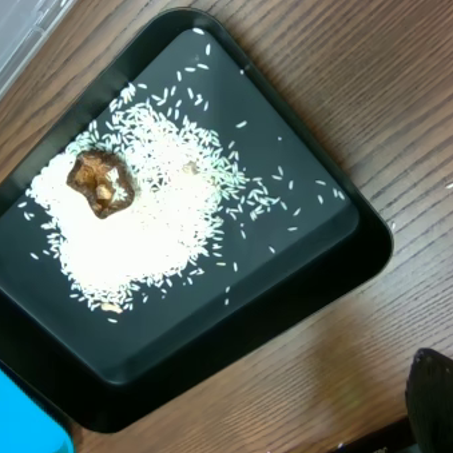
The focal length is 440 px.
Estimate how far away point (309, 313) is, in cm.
26.9
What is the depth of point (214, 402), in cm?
36.3
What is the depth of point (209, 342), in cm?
32.4
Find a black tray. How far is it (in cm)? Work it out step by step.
Pixel: (322, 294)
Edge pixels: (46, 135), (264, 343)
Apparent span = √((264 - 46)² + (343 - 135)²) = 301 px
Actual span ≈ 19.8 cm
Distance = focal length × actual span / apparent span = 440 × 19.8 / 301 = 28.9 cm
